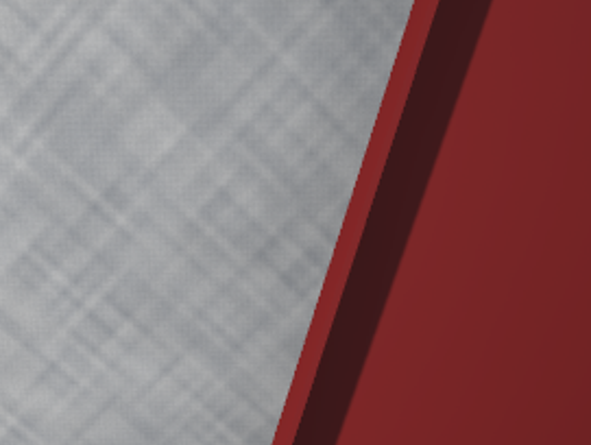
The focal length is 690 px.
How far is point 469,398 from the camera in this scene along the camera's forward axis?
23.0cm

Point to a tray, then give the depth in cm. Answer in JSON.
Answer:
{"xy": [557, 313], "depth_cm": 22.6}

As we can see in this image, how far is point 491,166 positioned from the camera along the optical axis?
21.4 centimetres

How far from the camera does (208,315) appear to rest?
0.218m

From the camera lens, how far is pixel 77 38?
0.197 m

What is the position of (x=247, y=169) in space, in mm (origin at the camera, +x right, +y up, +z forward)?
(-15, 16, 210)

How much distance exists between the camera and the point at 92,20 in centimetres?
19.7

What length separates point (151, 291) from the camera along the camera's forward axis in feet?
0.704

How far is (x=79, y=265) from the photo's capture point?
21.1cm

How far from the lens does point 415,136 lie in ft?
0.688
